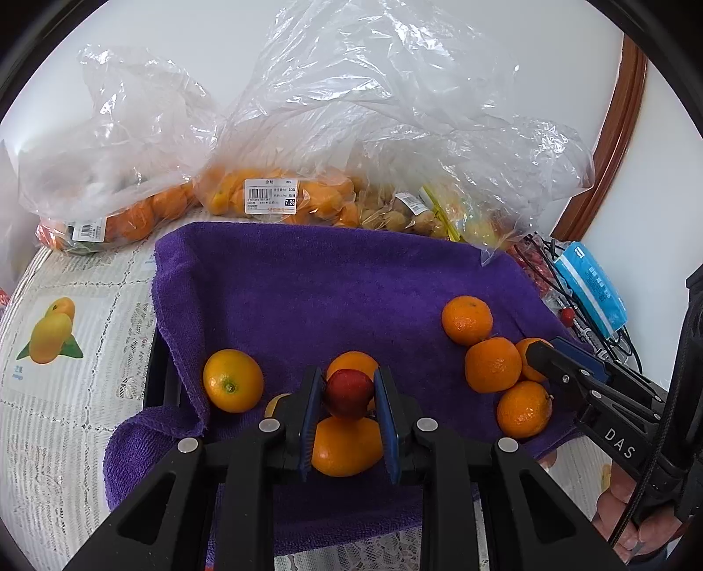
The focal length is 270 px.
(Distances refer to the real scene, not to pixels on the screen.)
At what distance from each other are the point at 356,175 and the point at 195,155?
0.17 m

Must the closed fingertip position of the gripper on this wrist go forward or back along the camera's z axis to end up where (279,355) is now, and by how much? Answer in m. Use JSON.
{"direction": "forward", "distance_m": 0.035}

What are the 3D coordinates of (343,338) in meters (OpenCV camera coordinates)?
(-0.002, 0.023, 0.186)

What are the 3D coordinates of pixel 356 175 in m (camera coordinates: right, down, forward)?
(0.011, -0.137, 0.263)

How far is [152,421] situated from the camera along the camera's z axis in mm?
85

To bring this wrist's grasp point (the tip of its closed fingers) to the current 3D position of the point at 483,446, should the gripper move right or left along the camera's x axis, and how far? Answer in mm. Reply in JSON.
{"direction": "right", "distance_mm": 44}

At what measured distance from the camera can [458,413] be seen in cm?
16.5

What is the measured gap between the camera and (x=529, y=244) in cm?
32.0

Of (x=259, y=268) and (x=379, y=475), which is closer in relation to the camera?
(x=379, y=475)

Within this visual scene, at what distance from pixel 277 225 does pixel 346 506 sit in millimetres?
198

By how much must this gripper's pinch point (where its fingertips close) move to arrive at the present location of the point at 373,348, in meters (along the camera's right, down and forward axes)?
(0.019, -0.004, 0.056)

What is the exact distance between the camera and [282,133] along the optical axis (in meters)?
0.19

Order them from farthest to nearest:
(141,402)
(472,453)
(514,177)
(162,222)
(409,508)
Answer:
1. (162,222)
2. (514,177)
3. (141,402)
4. (409,508)
5. (472,453)

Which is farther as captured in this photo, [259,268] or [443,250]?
[443,250]

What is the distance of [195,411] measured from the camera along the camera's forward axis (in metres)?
0.10

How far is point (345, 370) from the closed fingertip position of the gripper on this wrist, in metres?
0.02

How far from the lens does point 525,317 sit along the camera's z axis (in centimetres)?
24.0

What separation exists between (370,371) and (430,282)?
5.64 inches

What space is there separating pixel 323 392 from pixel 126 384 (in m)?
0.13

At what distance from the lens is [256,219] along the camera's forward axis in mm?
257

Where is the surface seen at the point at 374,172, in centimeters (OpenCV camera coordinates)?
(2.9, -14.0, 26.0)

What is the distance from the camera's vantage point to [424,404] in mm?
165

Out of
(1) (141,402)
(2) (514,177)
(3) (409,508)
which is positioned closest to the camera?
(3) (409,508)

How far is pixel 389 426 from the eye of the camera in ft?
0.26

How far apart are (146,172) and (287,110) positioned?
10.5cm

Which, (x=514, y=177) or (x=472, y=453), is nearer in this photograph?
(x=472, y=453)
